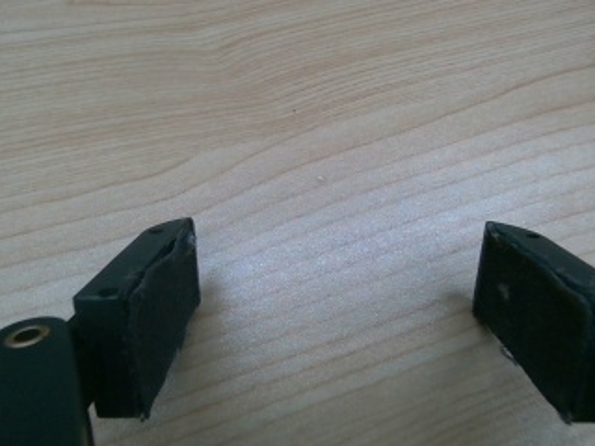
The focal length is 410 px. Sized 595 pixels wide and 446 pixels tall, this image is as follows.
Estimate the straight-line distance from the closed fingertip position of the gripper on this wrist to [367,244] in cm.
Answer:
1.3

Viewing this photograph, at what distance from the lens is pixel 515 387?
10.5cm

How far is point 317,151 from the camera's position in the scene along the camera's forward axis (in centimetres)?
13.4

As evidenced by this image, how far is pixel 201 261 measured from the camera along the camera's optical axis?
0.388 ft

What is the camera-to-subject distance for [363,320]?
4.40 inches

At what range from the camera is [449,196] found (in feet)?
0.421

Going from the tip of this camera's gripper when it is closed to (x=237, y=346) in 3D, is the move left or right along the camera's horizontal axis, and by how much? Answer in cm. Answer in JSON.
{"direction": "left", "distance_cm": 2.6}

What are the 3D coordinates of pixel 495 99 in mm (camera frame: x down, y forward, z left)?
(-45, 147, -73)

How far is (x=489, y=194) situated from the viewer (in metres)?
0.129

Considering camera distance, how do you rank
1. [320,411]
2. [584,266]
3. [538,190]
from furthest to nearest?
[538,190] → [320,411] → [584,266]

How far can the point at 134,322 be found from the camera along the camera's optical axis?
0.211ft

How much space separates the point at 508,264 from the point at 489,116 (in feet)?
0.280

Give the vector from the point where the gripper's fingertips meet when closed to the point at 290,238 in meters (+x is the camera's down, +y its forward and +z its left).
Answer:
(-0.003, 0.007, 0.012)

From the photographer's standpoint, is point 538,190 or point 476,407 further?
point 538,190

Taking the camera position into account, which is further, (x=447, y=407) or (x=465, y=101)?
(x=465, y=101)

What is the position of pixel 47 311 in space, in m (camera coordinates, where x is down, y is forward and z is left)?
(0.024, 0.110, 0.069)

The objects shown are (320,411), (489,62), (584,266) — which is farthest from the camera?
(489,62)

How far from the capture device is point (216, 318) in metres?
0.111

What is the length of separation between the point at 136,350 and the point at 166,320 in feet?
0.039

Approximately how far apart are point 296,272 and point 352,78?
7.8 cm

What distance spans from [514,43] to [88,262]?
175 mm

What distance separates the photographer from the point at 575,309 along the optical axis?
0.061m

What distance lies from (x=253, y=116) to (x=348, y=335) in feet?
0.261

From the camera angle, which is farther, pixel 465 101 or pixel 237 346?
pixel 465 101

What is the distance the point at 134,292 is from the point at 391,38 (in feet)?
0.466

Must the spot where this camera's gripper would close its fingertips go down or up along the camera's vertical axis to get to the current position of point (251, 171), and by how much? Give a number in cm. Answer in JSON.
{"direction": "up", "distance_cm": 2.4}

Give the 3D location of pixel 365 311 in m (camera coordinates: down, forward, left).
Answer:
(0.025, 0.113, -0.019)
